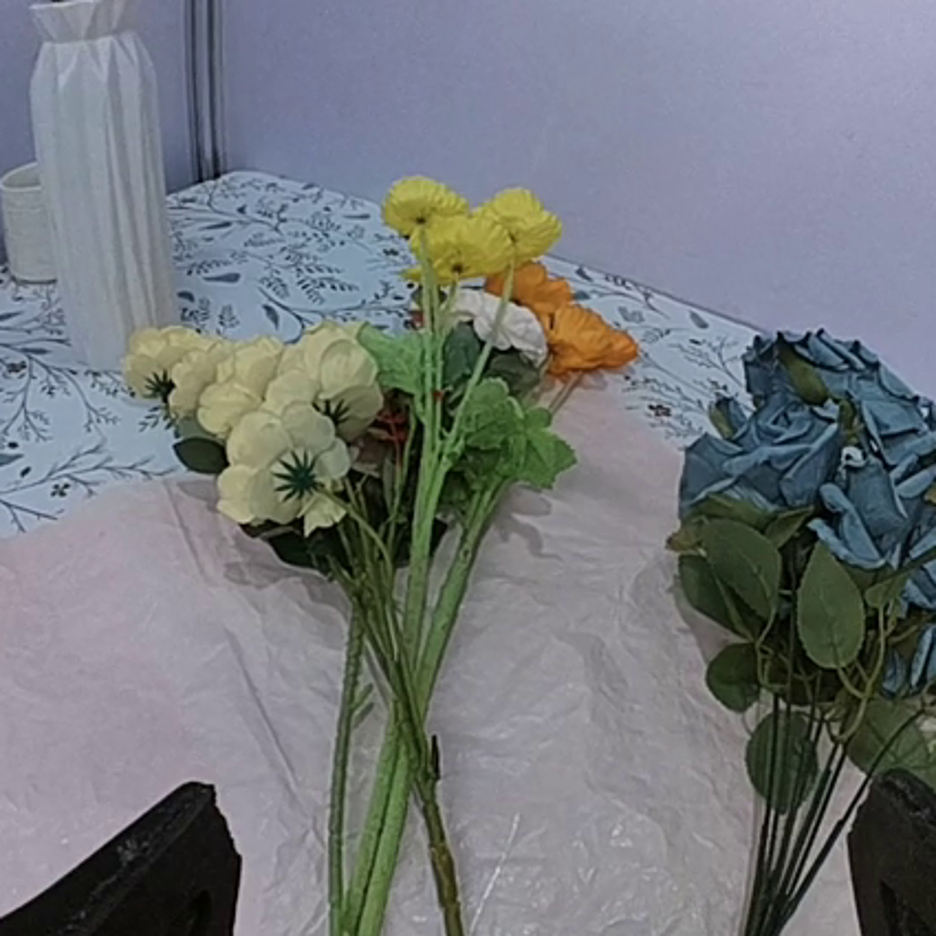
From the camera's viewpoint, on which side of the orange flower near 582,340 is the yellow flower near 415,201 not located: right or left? Right
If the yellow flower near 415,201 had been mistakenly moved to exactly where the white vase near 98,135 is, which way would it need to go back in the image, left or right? Right
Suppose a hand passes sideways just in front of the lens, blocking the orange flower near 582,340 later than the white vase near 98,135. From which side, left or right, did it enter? Left
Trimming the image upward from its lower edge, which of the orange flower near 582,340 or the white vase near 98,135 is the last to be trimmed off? The white vase
